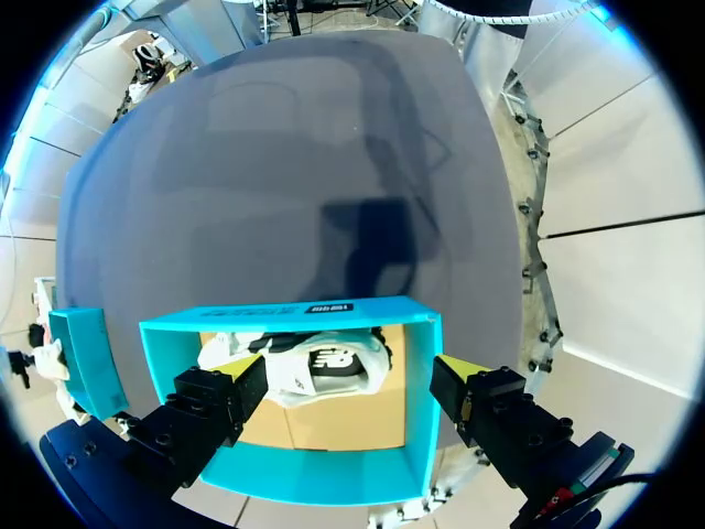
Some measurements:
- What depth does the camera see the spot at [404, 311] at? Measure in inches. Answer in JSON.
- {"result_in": 9.1}
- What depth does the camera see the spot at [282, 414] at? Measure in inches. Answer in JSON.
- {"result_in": 13.6}
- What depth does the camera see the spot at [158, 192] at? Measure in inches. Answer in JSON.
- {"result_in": 13.9}
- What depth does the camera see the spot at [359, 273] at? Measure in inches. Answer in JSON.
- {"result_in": 13.7}
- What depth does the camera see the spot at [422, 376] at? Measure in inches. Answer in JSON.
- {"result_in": 10.1}
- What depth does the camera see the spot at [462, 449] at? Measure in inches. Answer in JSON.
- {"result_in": 41.8}
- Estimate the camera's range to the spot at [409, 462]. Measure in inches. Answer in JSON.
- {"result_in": 11.5}
